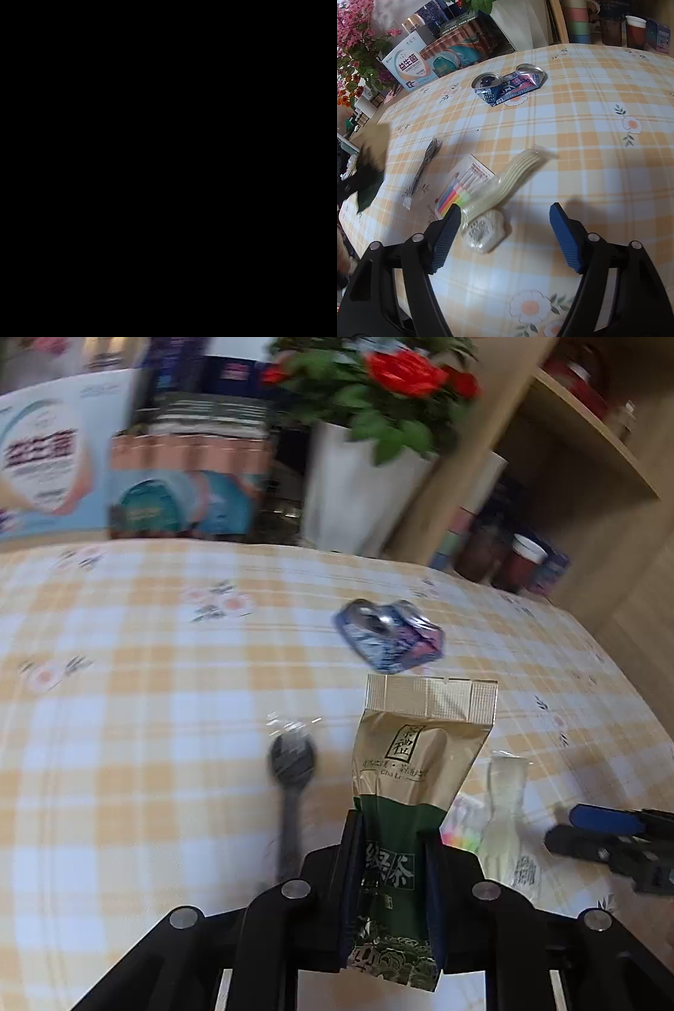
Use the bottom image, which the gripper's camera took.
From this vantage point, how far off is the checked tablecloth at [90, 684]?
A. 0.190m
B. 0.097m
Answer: A
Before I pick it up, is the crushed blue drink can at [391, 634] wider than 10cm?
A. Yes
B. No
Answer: B
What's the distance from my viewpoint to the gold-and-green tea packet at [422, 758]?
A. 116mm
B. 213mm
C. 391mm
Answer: A
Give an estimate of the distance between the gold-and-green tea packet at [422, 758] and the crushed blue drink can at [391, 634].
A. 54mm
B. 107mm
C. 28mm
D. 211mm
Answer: D
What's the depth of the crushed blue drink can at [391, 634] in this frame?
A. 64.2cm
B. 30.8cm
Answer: B
